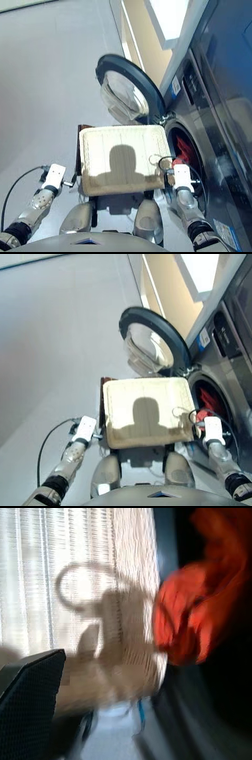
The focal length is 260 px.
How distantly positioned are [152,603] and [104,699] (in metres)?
0.113

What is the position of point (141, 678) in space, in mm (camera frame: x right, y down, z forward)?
(17, 47, 275)

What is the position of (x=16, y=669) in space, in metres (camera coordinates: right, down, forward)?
(-0.033, 0.011, 0.080)

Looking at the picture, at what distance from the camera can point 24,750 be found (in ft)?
0.249

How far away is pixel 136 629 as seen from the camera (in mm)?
295

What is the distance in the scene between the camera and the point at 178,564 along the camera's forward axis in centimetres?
32.4

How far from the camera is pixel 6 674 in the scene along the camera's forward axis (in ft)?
0.258

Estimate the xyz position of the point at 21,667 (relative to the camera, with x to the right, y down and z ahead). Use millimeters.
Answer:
(-31, 10, 80)

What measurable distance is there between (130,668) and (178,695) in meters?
0.062

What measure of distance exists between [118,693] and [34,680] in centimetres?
19.0

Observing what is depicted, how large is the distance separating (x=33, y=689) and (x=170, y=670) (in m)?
0.230

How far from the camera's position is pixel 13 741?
0.070 metres

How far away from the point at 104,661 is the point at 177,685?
90 mm

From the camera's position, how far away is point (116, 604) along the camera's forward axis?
31.8 centimetres

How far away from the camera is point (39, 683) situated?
0.086 metres

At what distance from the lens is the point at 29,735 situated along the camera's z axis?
79 millimetres

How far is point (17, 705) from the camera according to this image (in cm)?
7.3
